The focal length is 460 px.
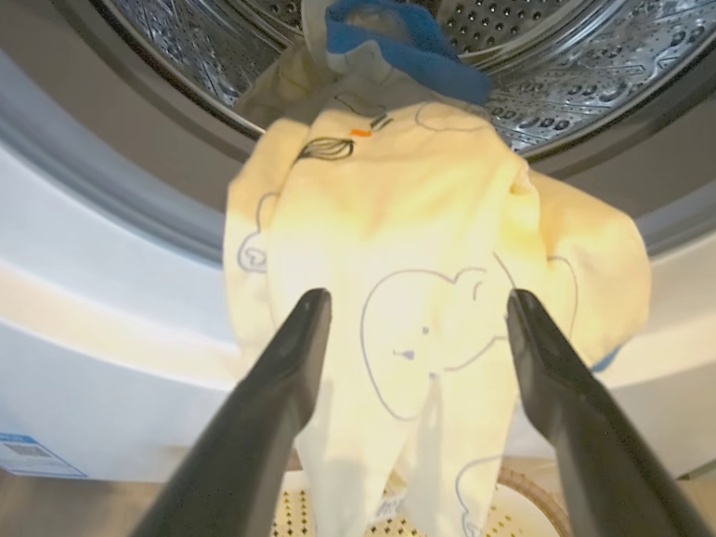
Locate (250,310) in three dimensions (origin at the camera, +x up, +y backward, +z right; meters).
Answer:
(-0.018, -0.207, -0.046)

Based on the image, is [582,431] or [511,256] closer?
[582,431]

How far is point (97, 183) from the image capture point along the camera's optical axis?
17.6 centimetres

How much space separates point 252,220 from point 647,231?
0.161m

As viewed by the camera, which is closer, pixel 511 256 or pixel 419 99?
pixel 511 256

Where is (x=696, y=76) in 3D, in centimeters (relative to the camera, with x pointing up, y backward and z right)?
(8.8, -18.1, 15.4)

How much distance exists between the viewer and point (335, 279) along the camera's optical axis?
0.605 ft

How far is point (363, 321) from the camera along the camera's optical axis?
0.615 feet

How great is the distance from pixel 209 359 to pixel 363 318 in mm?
110

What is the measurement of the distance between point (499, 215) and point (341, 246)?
6.4 cm

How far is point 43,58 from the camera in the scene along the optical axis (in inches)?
6.25

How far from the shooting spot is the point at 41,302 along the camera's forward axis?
0.224m

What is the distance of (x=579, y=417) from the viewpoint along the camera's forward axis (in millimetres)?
67

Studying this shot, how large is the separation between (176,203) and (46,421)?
216 millimetres

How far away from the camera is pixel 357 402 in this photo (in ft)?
0.664

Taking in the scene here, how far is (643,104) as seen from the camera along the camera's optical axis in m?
0.205

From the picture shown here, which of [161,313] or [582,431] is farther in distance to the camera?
[161,313]
